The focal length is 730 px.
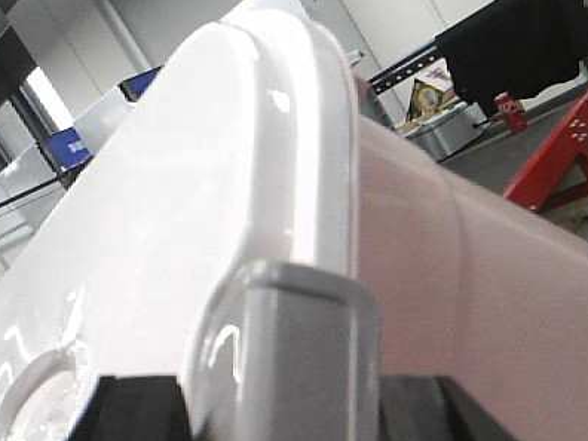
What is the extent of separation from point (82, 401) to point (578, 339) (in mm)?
122

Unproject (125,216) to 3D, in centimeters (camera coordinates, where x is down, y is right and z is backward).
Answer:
(-0.1, -4.3, -18.4)

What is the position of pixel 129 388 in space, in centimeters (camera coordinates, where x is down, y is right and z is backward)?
(2.3, -2.3, -9.9)

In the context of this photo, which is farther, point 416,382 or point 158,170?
point 158,170

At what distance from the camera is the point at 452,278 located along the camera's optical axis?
0.523ft

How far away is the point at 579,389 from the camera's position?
0.183m

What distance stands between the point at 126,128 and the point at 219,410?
0.136 metres

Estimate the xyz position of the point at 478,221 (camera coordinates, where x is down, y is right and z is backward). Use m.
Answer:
(0.000, 0.044, -0.176)

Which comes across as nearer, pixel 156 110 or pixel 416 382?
pixel 416 382

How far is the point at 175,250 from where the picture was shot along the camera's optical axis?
0.148 meters

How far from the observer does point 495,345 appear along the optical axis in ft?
0.539

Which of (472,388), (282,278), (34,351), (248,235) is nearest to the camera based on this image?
(282,278)

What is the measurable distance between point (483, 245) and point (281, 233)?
0.229 feet

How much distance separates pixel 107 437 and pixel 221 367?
0.017 metres

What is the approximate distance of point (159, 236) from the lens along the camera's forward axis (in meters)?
0.160

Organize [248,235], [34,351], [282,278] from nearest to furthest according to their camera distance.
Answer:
1. [282,278]
2. [248,235]
3. [34,351]

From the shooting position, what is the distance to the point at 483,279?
16.8 cm

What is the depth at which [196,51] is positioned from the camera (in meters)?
0.185

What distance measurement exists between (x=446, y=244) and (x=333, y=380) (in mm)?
75

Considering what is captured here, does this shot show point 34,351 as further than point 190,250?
Yes

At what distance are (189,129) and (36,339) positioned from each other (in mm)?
85

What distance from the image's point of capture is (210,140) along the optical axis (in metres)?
0.157

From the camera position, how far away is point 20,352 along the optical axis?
21.3cm
